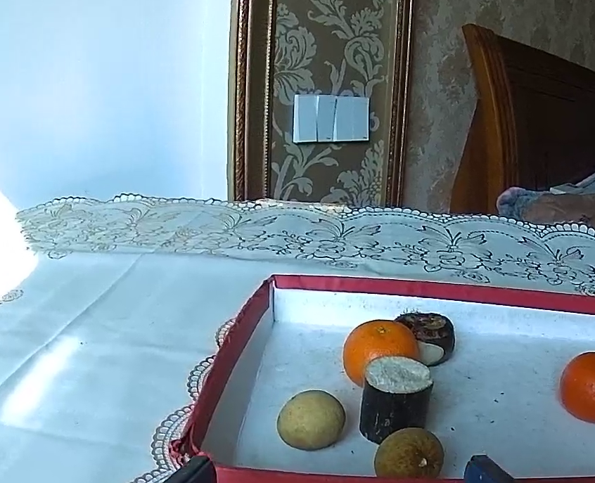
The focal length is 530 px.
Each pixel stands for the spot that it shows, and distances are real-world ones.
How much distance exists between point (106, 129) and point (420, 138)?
70.6 cm

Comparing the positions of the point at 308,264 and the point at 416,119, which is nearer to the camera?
the point at 308,264

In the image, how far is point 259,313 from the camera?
0.327 metres

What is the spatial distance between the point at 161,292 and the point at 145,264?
0.066 m

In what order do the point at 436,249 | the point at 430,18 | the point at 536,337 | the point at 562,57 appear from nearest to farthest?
the point at 536,337, the point at 436,249, the point at 430,18, the point at 562,57

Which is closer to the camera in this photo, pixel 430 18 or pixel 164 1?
pixel 164 1

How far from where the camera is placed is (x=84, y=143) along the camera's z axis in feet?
2.663

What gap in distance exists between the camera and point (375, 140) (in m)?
1.064

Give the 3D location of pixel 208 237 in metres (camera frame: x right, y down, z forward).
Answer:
(-0.094, -0.006, 0.555)

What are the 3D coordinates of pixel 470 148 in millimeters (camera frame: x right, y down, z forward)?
(415, -238, 1235)

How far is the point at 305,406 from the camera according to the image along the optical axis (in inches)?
9.24

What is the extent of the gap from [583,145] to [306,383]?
1.494 meters

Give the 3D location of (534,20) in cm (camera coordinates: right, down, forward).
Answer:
(67.3, -68.9, 135.7)

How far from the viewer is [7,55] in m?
0.705

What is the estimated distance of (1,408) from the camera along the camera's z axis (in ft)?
0.832

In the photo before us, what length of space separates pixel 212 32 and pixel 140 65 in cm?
12.8

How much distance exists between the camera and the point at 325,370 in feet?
0.997

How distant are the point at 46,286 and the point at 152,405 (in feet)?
0.701

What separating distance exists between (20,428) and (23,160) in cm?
64.9

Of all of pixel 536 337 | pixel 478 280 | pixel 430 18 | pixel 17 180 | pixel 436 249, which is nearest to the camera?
pixel 536 337

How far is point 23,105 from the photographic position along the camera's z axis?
2.439 feet

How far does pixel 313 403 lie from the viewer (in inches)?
9.28

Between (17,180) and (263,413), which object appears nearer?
(263,413)
